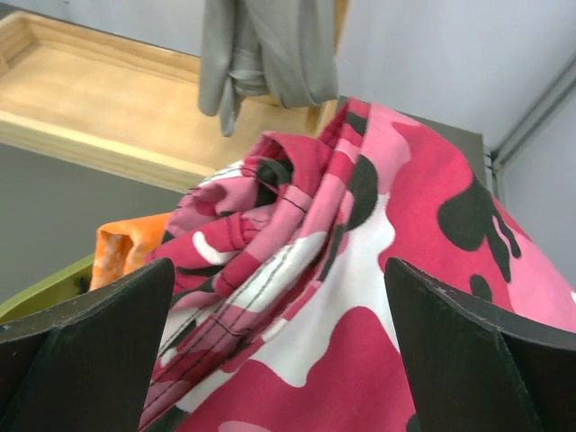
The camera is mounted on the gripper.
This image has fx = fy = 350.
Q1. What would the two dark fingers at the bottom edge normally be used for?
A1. They are used for grasping and holding objects.

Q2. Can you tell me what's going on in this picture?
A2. Two dark gripper fingers reach toward a crumpled pink, white and dark patterned cloth, with a grey cloth hanging near a light wooden frame behind it.

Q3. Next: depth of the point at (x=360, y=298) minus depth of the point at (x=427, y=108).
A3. -45.4cm

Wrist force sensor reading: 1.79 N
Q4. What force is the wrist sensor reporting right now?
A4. 1.79 N

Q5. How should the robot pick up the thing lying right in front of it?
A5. Pinch a fold gently and lift slowly.

